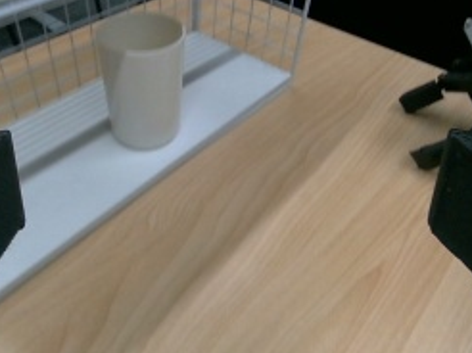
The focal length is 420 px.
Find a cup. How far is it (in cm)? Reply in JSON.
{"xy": [141, 77], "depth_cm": 32.1}
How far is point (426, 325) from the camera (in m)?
0.29
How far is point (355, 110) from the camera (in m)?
0.47
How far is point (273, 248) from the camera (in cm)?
32.7
